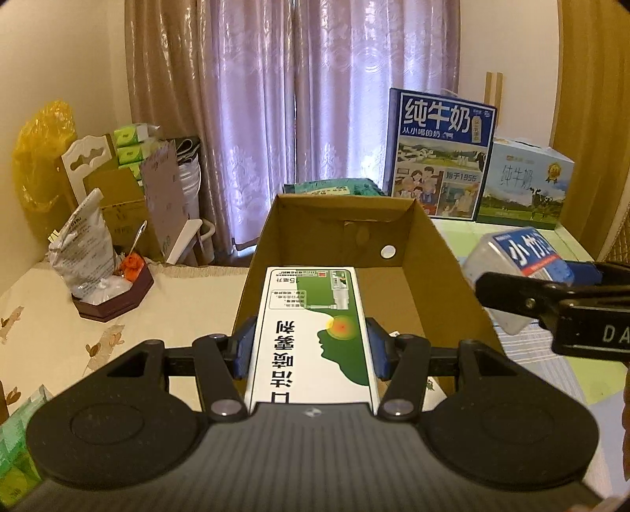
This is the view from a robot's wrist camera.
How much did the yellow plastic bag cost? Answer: Can't tell from the photo.
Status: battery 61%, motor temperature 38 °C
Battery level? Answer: 61%
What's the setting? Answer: A cluttered indoor room with tables covered in cloths and closed curtains behind them.
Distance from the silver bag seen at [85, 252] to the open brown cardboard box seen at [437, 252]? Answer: 99.8 centimetres
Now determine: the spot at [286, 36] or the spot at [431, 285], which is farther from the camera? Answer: the spot at [286, 36]
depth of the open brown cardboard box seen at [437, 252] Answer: 34.0 centimetres
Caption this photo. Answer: A robot gripper holds a white and green box in front of an open cardboard box.
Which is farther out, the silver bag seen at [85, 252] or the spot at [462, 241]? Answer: the silver bag seen at [85, 252]
